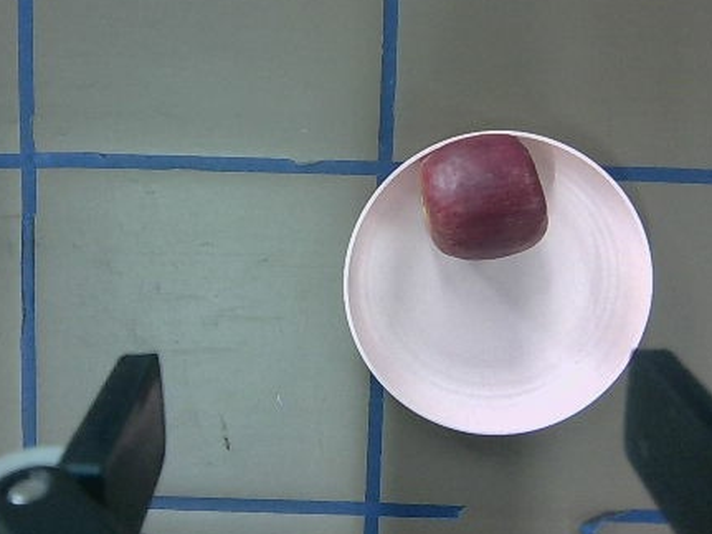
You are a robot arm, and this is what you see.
How far are the fingers' ends from the apple?
A: 121.4 inches
B: 11.6 inches
C: 25.4 inches
D: 55.6 inches
-> B
The plate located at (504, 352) is to the right of the end effector, true?
A: No
B: Yes
-> B
Approach-axis distance from fingertips to the plate, please.
A: 1.8 inches
B: 6.9 inches
C: 13.5 inches
D: 3.5 inches
-> C
